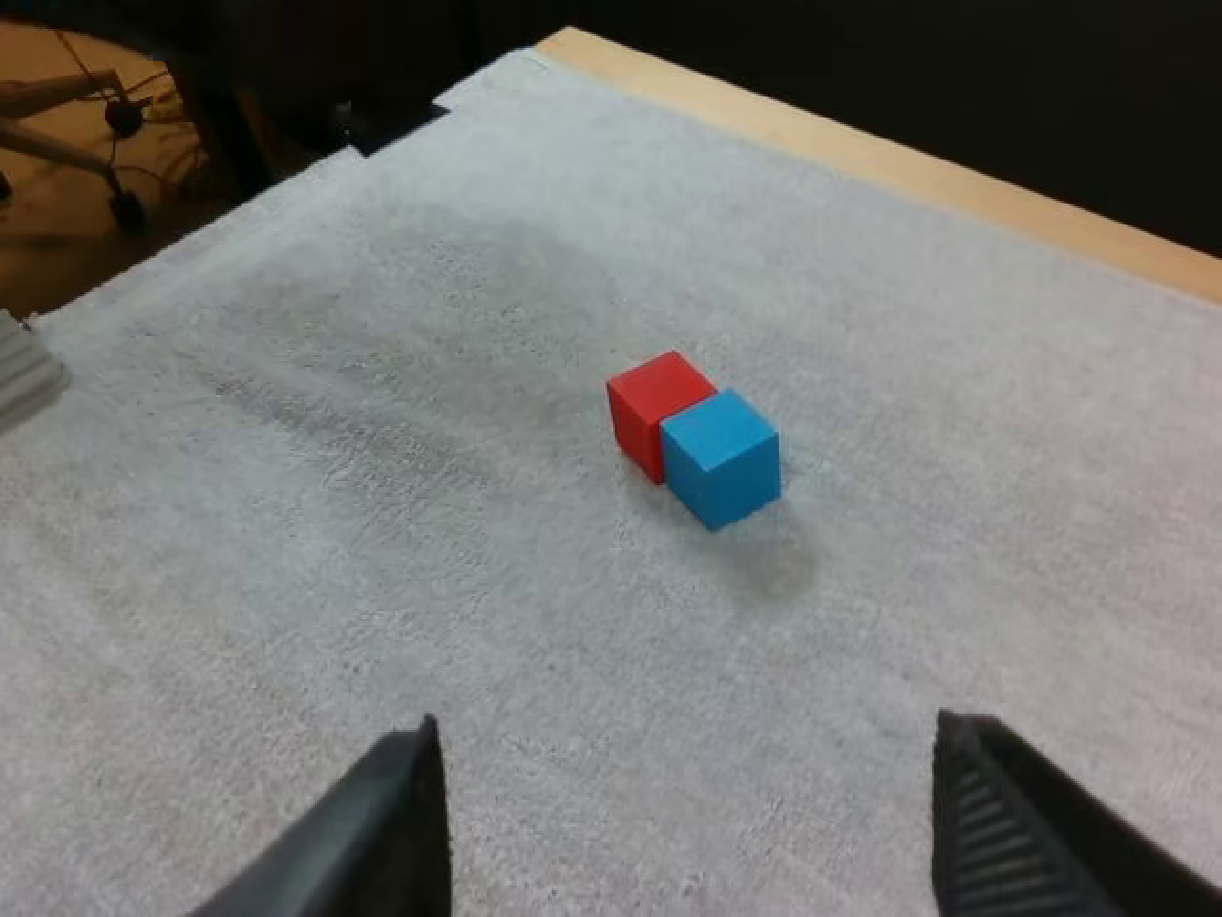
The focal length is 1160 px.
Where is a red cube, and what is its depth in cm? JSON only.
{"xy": [653, 411], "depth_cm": 52.6}
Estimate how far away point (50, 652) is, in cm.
52.4
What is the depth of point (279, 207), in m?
0.759
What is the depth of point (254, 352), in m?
0.657
